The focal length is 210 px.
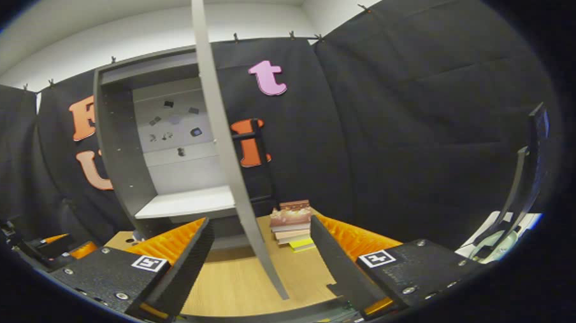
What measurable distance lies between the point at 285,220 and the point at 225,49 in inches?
39.71

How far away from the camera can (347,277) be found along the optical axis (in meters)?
0.082

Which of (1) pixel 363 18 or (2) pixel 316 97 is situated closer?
(1) pixel 363 18

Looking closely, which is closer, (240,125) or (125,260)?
(125,260)

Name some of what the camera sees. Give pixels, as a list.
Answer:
- flat grey cabinet door [230,163]

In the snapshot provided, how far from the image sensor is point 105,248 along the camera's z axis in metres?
0.062

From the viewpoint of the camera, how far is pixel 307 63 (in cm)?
101.6

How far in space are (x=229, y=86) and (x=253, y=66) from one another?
0.602ft

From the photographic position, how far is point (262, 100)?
0.974 meters

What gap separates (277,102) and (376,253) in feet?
3.281

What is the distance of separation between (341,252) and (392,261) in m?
0.031

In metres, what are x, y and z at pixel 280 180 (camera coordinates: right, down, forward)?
(-0.036, 0.110, 1.037)

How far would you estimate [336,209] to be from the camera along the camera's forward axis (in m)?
1.151

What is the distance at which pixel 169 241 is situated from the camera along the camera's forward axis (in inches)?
3.95

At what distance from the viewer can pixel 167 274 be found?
6.8cm

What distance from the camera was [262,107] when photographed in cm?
97.9

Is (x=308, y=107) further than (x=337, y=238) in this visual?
Yes

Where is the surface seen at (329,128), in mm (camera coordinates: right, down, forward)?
(231, -202, 1078)
